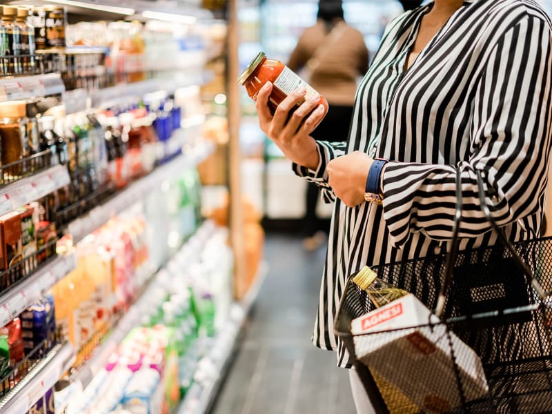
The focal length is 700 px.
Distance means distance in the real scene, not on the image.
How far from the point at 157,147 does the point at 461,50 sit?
6.13ft

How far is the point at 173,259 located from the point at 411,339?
2.13 meters

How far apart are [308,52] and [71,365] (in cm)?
381

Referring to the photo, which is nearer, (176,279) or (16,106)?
(16,106)

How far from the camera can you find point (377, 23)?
6.26 m

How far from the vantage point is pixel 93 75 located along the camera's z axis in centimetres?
217

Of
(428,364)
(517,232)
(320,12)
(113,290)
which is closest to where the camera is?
(428,364)

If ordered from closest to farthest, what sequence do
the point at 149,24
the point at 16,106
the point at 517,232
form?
the point at 517,232 < the point at 16,106 < the point at 149,24

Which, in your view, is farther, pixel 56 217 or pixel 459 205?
pixel 56 217

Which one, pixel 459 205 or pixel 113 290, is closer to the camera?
pixel 459 205

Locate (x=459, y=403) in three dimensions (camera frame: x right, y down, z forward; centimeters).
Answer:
(29, 31, 109)

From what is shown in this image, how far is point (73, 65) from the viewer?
1.97m

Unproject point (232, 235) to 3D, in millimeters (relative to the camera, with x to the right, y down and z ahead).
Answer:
(-262, 171, 4184)

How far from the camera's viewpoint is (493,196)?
1.16 m

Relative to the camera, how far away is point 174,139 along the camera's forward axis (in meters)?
3.17

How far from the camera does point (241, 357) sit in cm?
381

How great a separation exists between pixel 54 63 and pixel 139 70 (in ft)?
2.94

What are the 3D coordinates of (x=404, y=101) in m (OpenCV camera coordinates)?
(0.24, -0.20, 1.31)

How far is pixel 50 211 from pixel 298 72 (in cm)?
385

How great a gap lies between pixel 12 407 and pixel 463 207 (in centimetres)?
100

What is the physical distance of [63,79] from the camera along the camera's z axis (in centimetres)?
190

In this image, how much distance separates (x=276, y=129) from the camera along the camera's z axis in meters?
1.46

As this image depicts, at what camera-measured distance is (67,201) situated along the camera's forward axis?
2.00m
